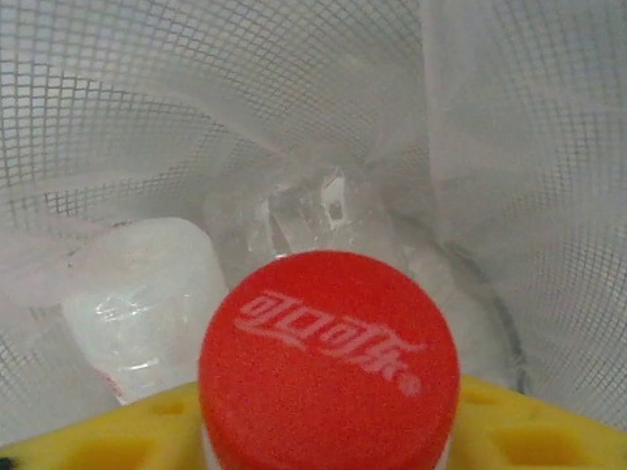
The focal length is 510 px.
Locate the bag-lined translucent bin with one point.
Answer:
(93, 52)

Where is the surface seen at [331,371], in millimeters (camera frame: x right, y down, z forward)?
(2, 19, 71)

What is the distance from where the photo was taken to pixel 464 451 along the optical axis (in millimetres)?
68

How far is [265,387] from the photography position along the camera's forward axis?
0.070 meters

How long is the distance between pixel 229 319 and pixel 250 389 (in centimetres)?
1.2

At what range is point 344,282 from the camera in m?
0.080

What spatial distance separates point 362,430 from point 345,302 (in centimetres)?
1.9

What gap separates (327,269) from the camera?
3.24 inches

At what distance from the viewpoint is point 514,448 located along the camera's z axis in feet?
0.238

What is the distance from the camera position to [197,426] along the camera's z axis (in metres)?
0.076

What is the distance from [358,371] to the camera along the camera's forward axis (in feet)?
0.233

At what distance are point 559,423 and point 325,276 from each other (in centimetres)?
3.9

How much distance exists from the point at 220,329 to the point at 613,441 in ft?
0.181

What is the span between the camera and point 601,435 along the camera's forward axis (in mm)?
69

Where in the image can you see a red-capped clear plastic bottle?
(328, 372)

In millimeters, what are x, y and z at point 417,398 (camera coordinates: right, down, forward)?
(14, 22, 70)
